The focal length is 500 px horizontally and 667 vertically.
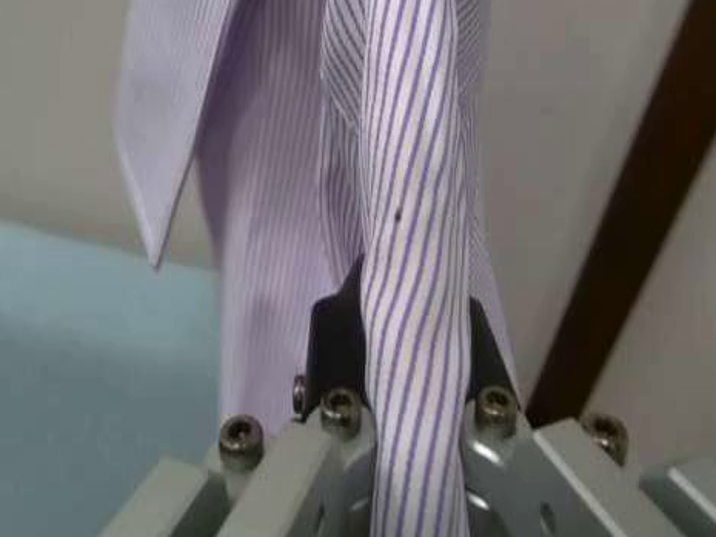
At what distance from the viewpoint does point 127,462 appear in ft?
1.92

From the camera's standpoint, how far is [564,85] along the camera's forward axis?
0.47 m

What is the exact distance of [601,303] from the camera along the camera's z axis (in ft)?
1.71

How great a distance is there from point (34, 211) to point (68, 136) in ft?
0.33

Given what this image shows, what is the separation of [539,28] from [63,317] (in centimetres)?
51.7

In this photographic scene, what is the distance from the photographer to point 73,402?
0.55m

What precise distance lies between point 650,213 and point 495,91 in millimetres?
170

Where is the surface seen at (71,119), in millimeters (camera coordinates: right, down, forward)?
(-294, -115, 503)

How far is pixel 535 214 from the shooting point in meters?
0.53

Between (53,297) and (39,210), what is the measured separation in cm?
8.9

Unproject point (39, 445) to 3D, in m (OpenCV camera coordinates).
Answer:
(-0.388, 0.162, 0.583)

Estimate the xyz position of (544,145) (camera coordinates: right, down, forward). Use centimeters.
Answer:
(18.0, -8.9, 49.2)

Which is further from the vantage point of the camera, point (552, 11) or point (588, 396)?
point (588, 396)

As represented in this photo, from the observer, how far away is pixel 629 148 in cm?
47.6

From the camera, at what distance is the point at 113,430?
0.56 meters

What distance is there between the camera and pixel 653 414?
0.62 m

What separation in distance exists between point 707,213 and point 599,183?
0.340 feet

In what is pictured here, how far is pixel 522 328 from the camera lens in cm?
58.9

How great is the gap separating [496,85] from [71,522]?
65.3cm
